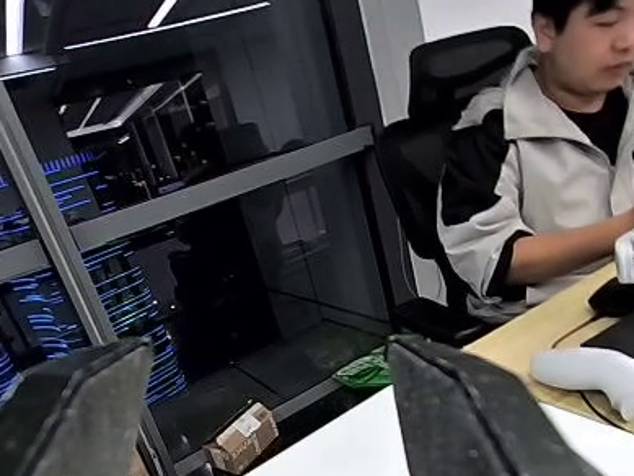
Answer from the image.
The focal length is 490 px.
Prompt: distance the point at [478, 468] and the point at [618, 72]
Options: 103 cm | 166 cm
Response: 103 cm

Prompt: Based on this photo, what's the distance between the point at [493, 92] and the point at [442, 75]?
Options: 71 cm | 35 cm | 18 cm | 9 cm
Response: 18 cm

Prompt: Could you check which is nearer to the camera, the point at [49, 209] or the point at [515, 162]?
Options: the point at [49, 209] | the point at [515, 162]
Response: the point at [515, 162]

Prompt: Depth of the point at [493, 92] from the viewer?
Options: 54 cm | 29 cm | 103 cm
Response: 103 cm

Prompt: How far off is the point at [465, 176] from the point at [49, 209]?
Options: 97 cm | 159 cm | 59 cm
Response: 97 cm

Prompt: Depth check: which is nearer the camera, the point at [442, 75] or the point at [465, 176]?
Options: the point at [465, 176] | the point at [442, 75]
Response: the point at [465, 176]

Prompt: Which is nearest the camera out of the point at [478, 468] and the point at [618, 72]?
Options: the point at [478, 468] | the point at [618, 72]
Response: the point at [478, 468]

